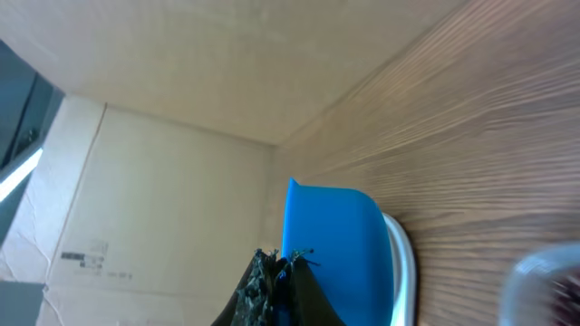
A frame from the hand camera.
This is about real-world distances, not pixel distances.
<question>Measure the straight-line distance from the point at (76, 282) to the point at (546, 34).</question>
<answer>136.2 centimeters.</answer>
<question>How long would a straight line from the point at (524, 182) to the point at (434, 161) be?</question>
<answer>10.9 centimeters.</answer>
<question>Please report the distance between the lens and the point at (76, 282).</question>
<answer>103.3 centimeters.</answer>
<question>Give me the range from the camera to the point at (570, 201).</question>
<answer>21.8 centimeters.</answer>
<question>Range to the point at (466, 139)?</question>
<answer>31.7 centimeters.</answer>
